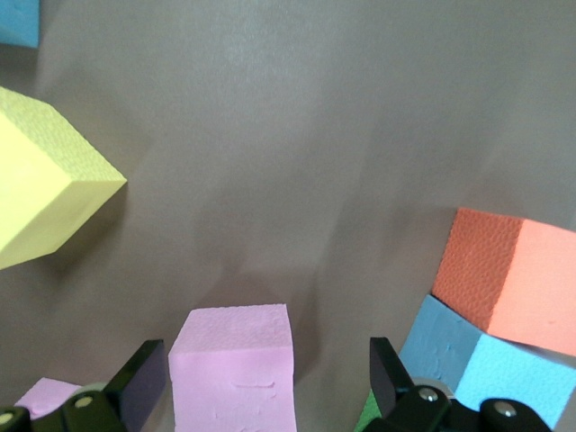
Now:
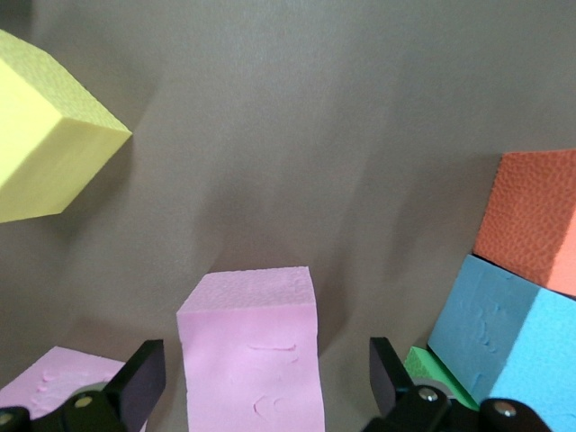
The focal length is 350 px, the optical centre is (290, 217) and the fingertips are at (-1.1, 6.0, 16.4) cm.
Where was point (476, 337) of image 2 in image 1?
[431, 372]
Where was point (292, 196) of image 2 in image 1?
[272, 241]
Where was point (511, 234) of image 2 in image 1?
[462, 282]
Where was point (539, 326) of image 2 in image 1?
[480, 365]
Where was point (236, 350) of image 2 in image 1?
[220, 388]
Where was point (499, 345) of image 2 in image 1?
[449, 380]
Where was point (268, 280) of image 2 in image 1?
[250, 319]
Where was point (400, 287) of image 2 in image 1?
[367, 323]
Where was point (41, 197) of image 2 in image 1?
[41, 242]
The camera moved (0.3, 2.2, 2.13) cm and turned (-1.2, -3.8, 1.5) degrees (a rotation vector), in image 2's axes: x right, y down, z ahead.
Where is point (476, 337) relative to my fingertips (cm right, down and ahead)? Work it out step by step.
Same point in image 1: (431, 372)
Lens distortion: small
With the camera's turn undone = (431, 372) rotated by (1.2, 3.8, -1.5) degrees = (461, 364)
Shift in y = 364 − 337 = 27 px
Pixels from centre = 364 − 217 = 147 px
Depth = (focal length × move down − pixels from centre × move ahead) ÷ shift = (350 × 2.2 − 147 × 2.13) ÷ 27 = (770 − 313.11) ÷ 27 = 456.89 ÷ 27 = 16.9 cm
Right of the camera ≈ 9.1 cm
Down from the camera ≈ 5.9 cm
From the fingertips = (right, down, depth) − fingertips = (9.1, 5.9, 16.9) − (-1.1, 6.0, 16.4) = (10.2, -0.1, 0.5) cm
Is that point where the fingertips would close? no
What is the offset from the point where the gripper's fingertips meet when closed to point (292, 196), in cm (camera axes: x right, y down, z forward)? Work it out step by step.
Same point in image 1: (272, 241)
Lens distortion: small
With the camera's turn undone = (272, 241) rotated by (1.2, 3.8, -1.5) degrees = (296, 234)
Shift in y = 234 − 196 = 38 px
Pixels from centre = 234 − 217 = 17 px
Depth = (focal length × move down − pixels from centre × move ahead) ÷ shift = (350 × 2.2 − 17 × 2.13) ÷ 38 = (770 − 36.21) ÷ 38 = 733.79 ÷ 38 = 19.3 cm
Right of the camera = (x − centre x) × depth ÷ focal length = (292 − 290) × 19.3 ÷ 350 = 0.1 cm
Down from the camera = (y − centre y) × depth ÷ focal length = (196 − 217) × 19.3 ÷ 350 = -1.2 cm
From the fingertips = (right, down, depth) − fingertips = (0.1, -1.2, 19.3) − (-1.1, 6.0, 16.4) = (1.2, -7.2, 2.9) cm
Is that point where the fingertips would close? no
